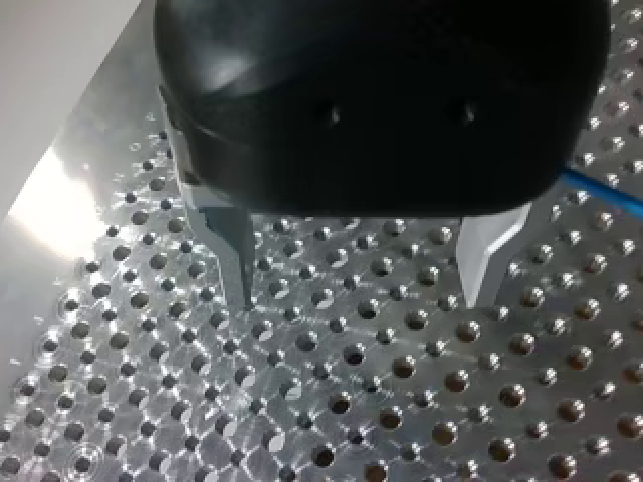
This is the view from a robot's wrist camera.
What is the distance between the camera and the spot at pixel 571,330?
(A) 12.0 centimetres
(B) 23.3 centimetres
B
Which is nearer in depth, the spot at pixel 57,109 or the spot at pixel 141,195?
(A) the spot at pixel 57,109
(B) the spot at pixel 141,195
B
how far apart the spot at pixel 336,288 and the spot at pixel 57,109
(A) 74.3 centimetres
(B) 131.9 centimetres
B
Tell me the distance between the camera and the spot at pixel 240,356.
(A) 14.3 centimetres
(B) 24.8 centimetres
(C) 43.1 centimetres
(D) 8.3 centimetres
B
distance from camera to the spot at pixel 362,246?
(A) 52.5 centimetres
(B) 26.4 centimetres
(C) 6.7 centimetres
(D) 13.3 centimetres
B
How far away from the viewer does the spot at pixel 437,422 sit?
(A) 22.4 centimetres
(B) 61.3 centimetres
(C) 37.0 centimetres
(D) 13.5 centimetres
A
